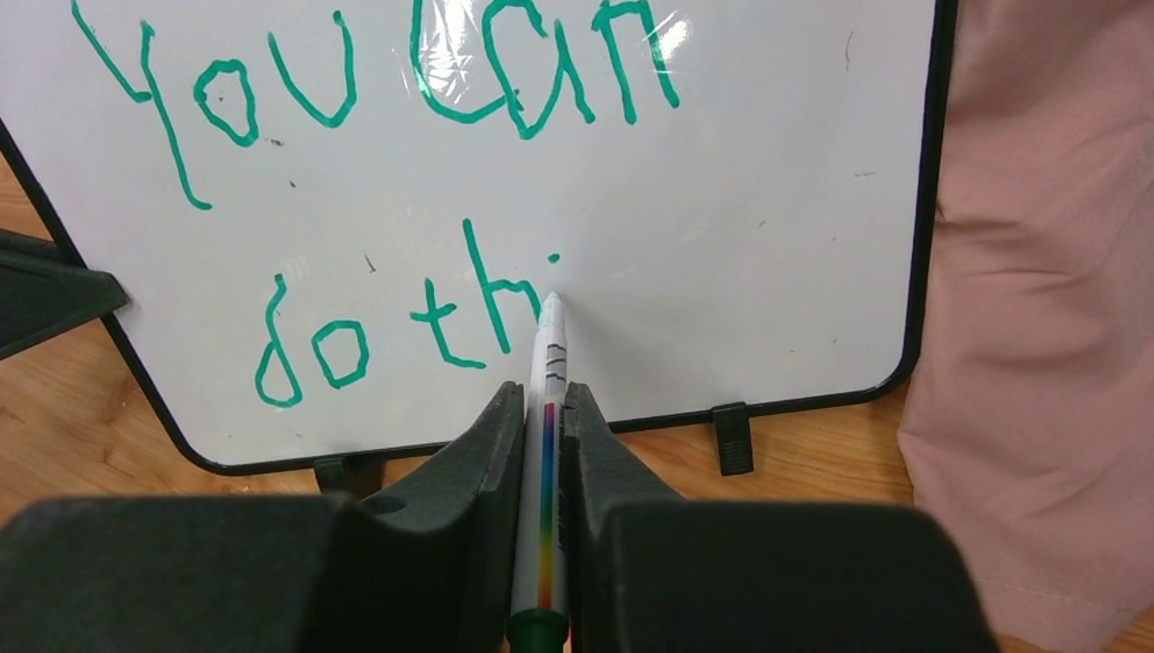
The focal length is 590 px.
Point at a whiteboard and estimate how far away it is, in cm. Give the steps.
Pixel: (342, 170)
Edge pixels: (56, 236), (927, 236)
Apparent size = 927 - 56 = 871 px
True size ~ 29.9 cm
Distance from the camera = focal length * true size / apparent size = 590 * 29.9 / 871 = 20.3 cm
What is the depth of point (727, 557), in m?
0.03
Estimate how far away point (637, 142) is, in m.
0.18
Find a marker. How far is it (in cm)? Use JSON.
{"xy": [539, 622], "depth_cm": 8.2}
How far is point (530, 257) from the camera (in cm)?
20.1
